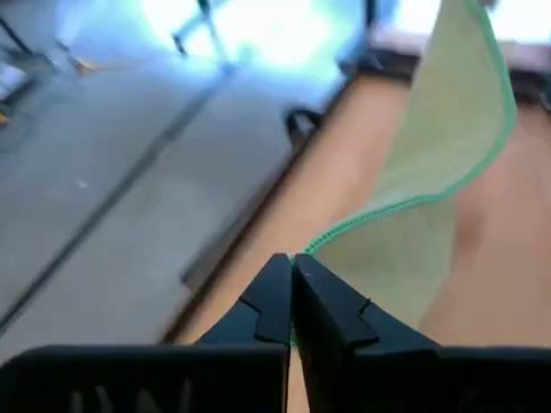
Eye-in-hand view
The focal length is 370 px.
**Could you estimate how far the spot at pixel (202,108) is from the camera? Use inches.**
84.6 inches

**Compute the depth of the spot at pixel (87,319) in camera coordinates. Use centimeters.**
146.0 centimeters

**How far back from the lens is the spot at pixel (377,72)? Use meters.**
0.745 meters

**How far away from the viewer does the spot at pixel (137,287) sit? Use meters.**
1.512 meters

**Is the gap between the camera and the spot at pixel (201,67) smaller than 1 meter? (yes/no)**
no

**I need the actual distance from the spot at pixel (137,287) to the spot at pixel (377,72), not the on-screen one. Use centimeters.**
124.5 centimeters

